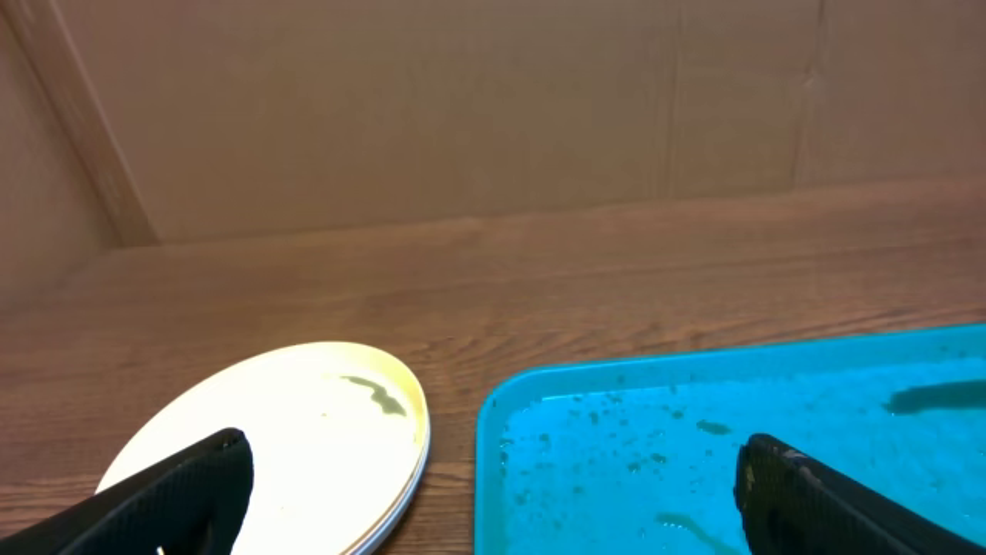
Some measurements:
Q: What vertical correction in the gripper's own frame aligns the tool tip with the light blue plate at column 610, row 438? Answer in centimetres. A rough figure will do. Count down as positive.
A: 15
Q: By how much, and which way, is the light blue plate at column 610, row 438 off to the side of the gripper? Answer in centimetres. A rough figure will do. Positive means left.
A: -7
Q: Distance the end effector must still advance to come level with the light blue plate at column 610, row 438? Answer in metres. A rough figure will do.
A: 0.16
